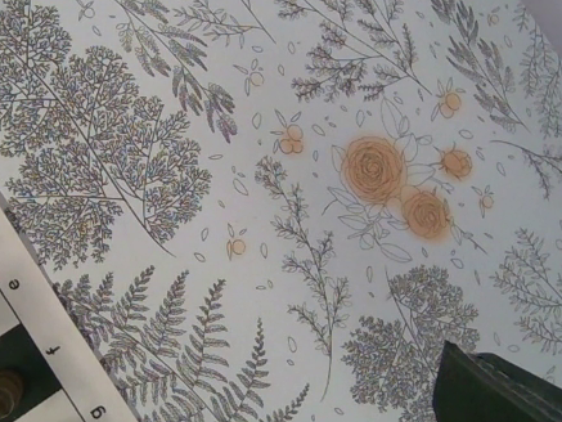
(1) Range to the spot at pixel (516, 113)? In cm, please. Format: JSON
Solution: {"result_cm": 37.2}
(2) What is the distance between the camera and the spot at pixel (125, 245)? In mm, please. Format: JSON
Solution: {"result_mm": 271}
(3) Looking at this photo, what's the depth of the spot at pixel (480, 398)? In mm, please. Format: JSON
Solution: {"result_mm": 96}
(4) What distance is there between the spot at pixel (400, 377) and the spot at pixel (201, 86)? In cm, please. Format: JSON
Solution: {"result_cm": 19.3}
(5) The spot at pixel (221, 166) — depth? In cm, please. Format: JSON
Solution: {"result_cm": 29.5}
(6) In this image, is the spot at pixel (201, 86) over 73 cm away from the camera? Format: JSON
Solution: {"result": false}
